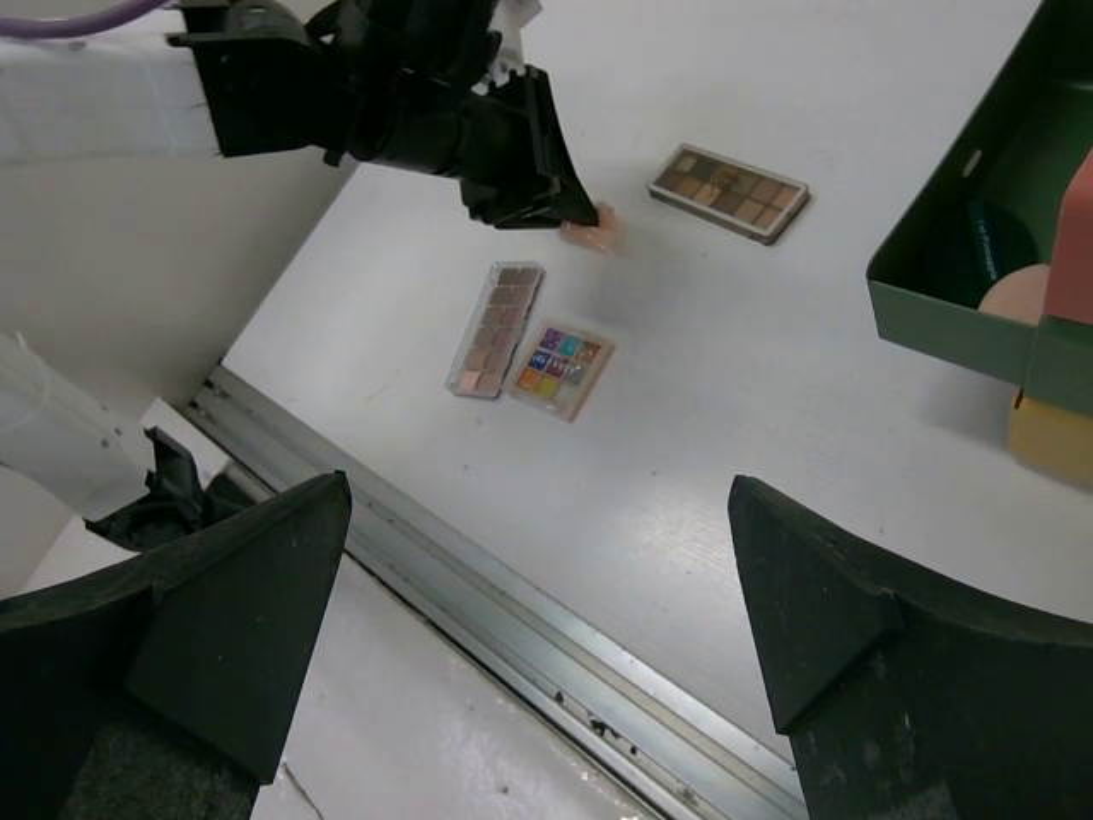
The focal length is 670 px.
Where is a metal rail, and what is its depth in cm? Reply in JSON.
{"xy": [513, 598], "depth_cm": 47.2}
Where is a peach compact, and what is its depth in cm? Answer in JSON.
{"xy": [1020, 294], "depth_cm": 30.7}
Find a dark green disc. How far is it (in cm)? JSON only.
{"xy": [991, 240], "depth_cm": 31.7}
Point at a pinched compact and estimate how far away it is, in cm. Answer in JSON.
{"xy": [593, 233], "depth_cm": 56.4}
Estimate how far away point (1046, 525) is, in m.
0.346
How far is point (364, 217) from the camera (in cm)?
76.4
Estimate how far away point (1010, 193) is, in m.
0.335
